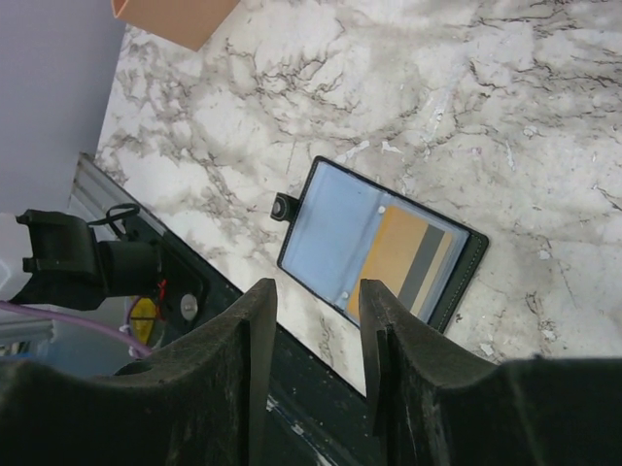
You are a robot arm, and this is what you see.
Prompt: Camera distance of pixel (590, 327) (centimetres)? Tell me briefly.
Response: Pixel (590, 327) has a depth from the camera of 22 cm.

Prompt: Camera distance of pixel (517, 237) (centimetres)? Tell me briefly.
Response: Pixel (517, 237) has a depth from the camera of 24 cm.

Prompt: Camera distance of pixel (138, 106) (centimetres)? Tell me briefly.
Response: Pixel (138, 106) has a depth from the camera of 57 cm.

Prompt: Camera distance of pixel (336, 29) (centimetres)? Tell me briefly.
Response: Pixel (336, 29) has a depth from the camera of 35 cm.

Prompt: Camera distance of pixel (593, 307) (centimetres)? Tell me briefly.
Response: Pixel (593, 307) has a depth from the camera of 22 cm.

